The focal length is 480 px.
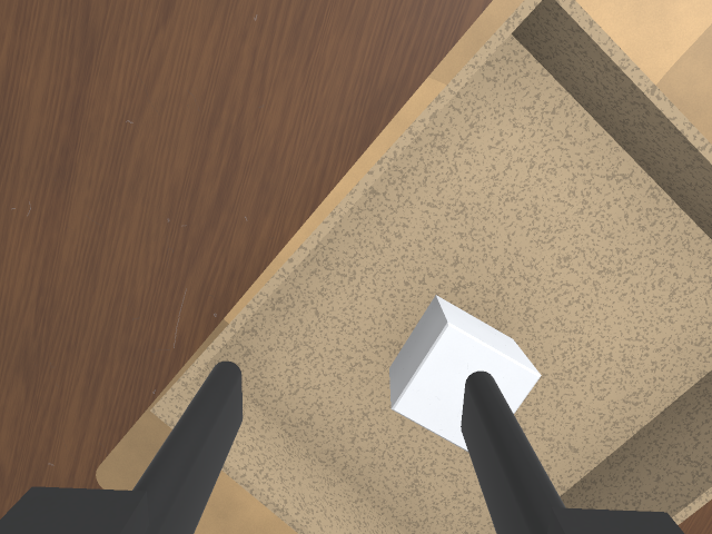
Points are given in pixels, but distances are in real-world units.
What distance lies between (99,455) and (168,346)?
0.091 meters

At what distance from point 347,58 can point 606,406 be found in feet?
0.813

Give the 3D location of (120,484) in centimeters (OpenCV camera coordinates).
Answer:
(-15.3, 14.2, 31.5)

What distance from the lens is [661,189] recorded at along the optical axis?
25.9 cm

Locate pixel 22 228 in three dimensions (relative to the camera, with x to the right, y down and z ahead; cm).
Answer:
(-19.7, -2.3, 28.6)

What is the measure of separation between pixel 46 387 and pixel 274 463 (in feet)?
0.522

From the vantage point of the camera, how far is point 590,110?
249 mm

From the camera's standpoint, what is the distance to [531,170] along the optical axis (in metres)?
0.261

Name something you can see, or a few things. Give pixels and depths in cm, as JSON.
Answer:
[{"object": "bin", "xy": [521, 245], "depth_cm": 26.9}, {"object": "block", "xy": [447, 366], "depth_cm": 23.0}]

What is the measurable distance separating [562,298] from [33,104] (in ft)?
1.039

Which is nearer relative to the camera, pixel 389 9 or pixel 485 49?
pixel 485 49

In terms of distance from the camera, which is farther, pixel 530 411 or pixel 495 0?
pixel 530 411

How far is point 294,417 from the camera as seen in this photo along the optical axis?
0.973 feet

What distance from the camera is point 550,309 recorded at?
0.903 feet

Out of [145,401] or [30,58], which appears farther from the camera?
[145,401]

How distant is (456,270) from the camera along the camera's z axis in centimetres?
27.3

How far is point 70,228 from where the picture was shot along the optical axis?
28.4 centimetres

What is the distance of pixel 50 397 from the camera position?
1.008 feet
